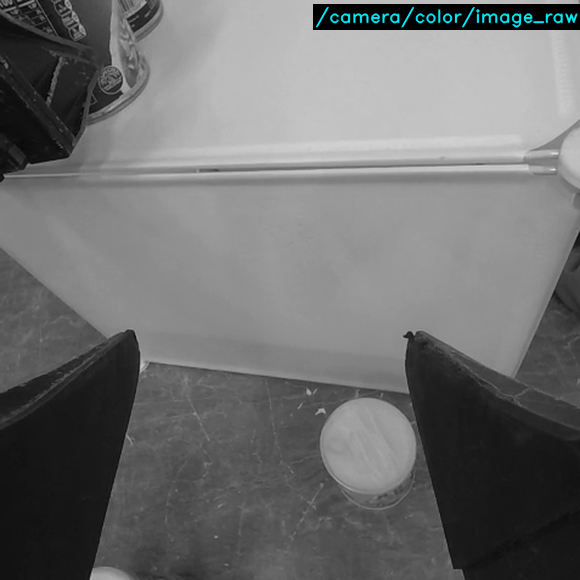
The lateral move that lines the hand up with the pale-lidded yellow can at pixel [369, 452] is 7.5 cm right.
